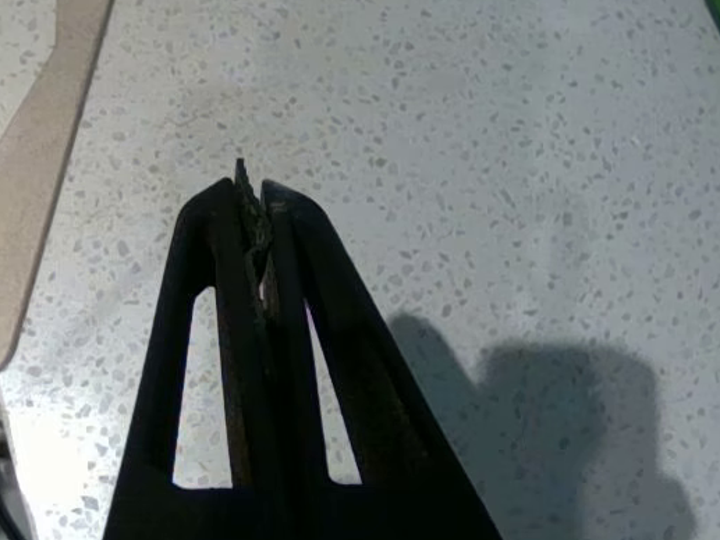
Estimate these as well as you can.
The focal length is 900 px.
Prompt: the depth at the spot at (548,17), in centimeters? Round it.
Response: 33 centimeters

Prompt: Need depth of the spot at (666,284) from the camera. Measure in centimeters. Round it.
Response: 31 centimeters

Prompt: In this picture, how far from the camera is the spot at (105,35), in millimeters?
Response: 303 millimeters

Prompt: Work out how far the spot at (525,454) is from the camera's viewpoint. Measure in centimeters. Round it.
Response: 30 centimeters

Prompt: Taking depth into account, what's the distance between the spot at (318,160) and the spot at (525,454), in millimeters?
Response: 114 millimeters

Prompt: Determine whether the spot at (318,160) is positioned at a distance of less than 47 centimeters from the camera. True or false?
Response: true

